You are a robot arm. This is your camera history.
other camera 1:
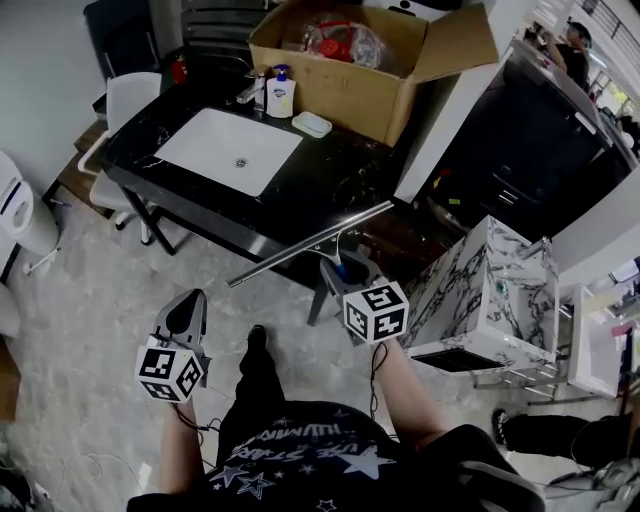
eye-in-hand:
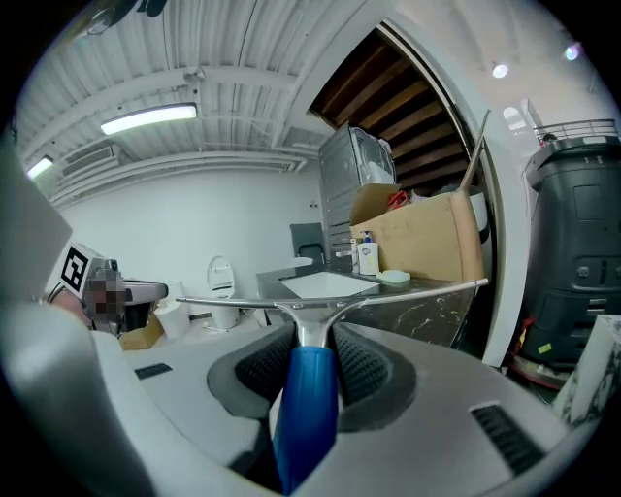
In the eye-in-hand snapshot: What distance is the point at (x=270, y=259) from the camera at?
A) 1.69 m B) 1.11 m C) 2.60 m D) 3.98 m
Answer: C)
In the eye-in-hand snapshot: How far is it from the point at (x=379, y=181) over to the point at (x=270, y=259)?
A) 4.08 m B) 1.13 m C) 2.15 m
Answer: C)
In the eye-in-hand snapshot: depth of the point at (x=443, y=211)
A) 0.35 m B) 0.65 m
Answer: A)
